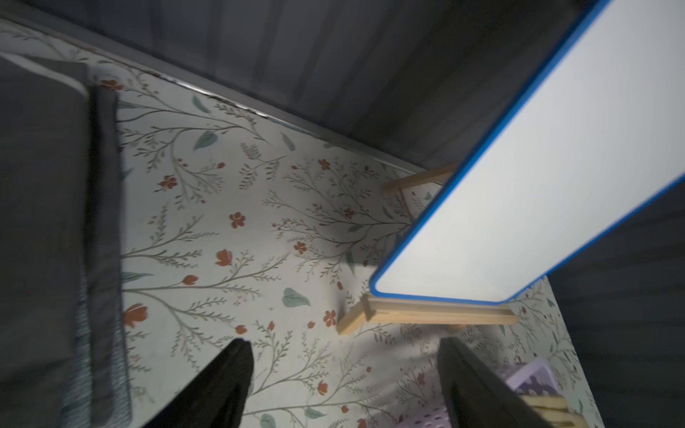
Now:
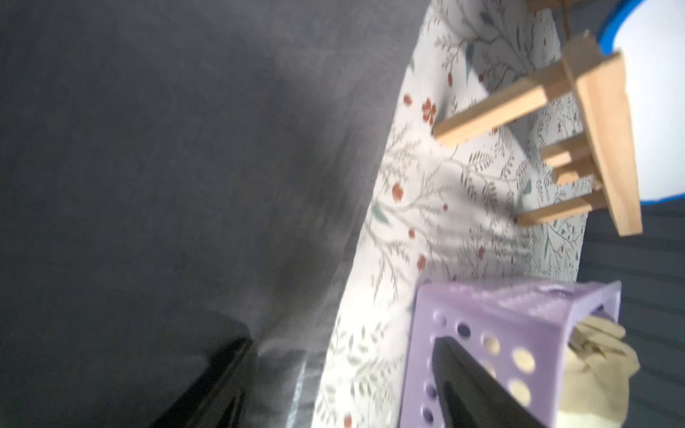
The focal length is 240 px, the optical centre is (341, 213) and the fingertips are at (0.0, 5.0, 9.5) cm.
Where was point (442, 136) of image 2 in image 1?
[346, 328]
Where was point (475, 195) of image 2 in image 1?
[394, 339]
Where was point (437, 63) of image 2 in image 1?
[326, 285]
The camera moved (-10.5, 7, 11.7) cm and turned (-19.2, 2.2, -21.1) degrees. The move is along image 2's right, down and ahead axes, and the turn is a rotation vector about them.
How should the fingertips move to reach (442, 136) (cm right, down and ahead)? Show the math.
Match in image 1: (346, 328)
Lens distortion: small
With the camera's turn undone = (346, 328) rotated by (19.2, -2.2, 21.1) degrees = (313, 235)
Parallax in x = 313 - 442 = -129 px
Pixels from centre = 313 - 341 = -28 px
Depth = (focal length × move right - pixels from centre × move ahead) / parallax = (240 × (-10.5) - (-28) × 11.7) / (-129) = (-2520 - (-327.6)) / (-129) = -2192.4 / (-129) = 17.0 cm
Right of the camera ≈ 7.2 cm
Down from the camera ≈ -5.1 cm
Offset = (right, down, depth) - fingertips = (7.2, -5.1, 17.0) - (0.0, 5.0, 9.5) = (7.2, -10.1, 7.5) cm
If I closed now, would that point be between the fingertips? no
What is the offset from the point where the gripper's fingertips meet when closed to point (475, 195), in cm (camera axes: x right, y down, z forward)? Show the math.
Match in image 1: (394, 339)
Lens distortion: small
With the camera's turn undone = (394, 339) rotated by (19.2, -2.2, 21.1) degrees = (350, 257)
Parallax in x = 350 - 475 = -125 px
Pixels from centre = 350 - 341 = 9 px
Depth = (focal length × move right - pixels from centre × move ahead) / parallax = (240 × (-10.5) - 9 × 11.7) / (-125) = (-2520 - 105.3) / (-125) = -2625.3 / (-125) = 21.0 cm
Right of the camera = (x - centre x) × depth / focal length = (475 - 341) × 21.0 / 240 = 11.7 cm
Down from the camera = (y - centre y) × depth / focal length = (195 - 213) × 21.0 / 240 = -1.6 cm
Offset = (right, down, depth) - fingertips = (11.7, -1.6, 21.0) - (0.0, 5.0, 9.5) = (11.7, -6.6, 11.5) cm
If I closed now, would that point be between the fingertips? no
